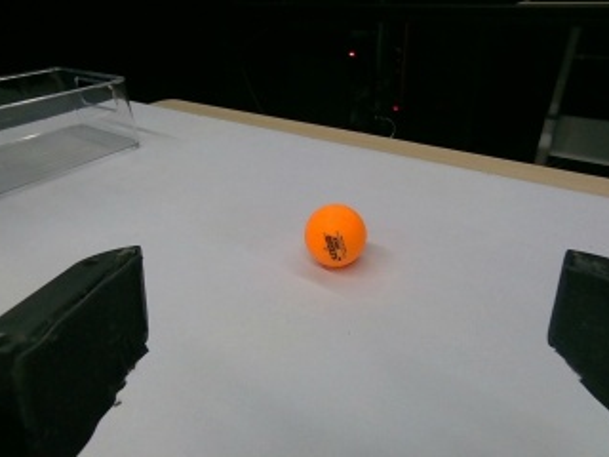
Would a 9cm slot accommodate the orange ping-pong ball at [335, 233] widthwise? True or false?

true

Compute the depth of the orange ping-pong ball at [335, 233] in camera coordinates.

25.2cm

